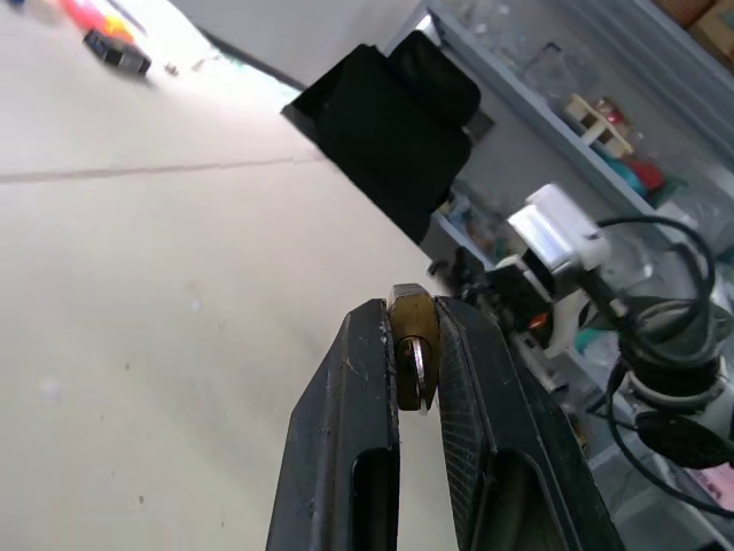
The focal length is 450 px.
> Please tell me the depth of pixel (141, 55) as seen from the camera.
Approx. 0.372 m
> How far from the camera would you say pixel (486, 362) is?
Approx. 0.071 m
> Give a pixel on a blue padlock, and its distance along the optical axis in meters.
Not in the image
> At what distance from the camera does the brass padlock appear?
Approx. 0.087 m
